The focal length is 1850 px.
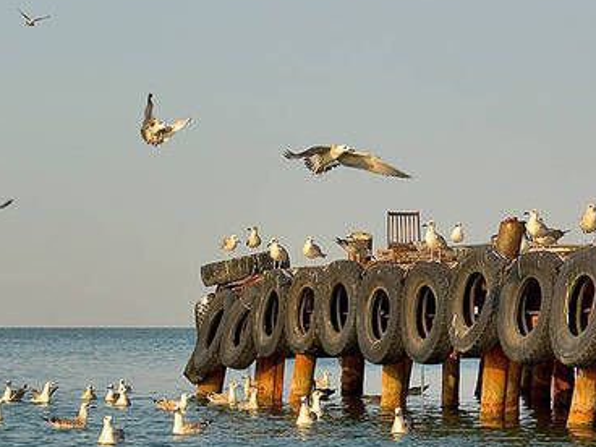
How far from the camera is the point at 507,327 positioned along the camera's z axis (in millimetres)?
43586

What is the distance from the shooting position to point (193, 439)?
45252mm

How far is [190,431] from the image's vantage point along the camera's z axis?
151 ft

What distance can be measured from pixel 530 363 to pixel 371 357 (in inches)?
275

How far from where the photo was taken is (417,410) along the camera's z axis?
180 feet

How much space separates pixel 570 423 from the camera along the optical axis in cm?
4216

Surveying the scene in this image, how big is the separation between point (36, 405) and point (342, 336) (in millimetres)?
14428

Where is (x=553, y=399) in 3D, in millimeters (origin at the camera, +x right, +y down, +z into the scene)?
(7334, 5054, 53073)

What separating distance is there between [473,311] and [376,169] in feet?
47.5

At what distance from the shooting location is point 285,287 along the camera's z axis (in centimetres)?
5440

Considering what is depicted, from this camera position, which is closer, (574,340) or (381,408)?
(574,340)

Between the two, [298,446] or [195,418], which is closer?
[298,446]

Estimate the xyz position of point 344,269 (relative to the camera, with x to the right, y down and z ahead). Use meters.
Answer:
(1.29, 1.29, 51.60)

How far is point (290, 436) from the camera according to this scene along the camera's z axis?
45186mm

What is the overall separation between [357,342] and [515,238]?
6420 mm

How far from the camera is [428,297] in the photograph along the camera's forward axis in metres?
48.4

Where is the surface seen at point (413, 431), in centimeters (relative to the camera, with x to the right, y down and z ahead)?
(285, 513, 4554)

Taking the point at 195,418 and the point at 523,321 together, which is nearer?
the point at 523,321

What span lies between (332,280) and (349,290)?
3.42ft

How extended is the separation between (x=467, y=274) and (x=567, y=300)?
15.8 ft

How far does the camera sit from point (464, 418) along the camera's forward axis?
49.9 metres
